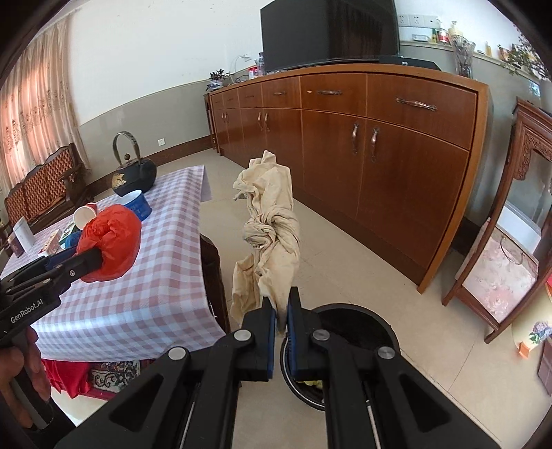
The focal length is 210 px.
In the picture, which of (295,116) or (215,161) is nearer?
(295,116)

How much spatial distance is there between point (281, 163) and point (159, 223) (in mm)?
1009

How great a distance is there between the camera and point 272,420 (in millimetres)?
419

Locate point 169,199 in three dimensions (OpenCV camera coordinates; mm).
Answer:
(-253, -90, 439)

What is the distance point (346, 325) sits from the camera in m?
0.466

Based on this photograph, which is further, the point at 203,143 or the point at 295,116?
the point at 203,143

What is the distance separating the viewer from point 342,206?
94.3 cm

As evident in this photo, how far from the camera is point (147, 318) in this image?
0.703ft

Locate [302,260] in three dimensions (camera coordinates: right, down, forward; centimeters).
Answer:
(10.3, 9.5, 89.6)

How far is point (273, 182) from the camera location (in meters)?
0.150

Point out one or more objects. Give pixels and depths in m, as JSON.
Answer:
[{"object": "long wooden sideboard", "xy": [362, 138], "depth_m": 0.677}, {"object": "black round trash bin", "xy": [352, 325], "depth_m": 0.458}, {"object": "knotted beige rag", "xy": [269, 221], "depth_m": 0.138}]

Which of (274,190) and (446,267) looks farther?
(446,267)

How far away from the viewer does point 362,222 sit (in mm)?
870

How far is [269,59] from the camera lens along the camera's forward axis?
3.988 ft

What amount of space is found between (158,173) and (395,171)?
2.413 meters

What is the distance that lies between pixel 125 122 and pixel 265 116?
6.608 feet

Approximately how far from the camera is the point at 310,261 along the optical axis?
88.8 cm

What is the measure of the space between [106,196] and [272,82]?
2275 mm
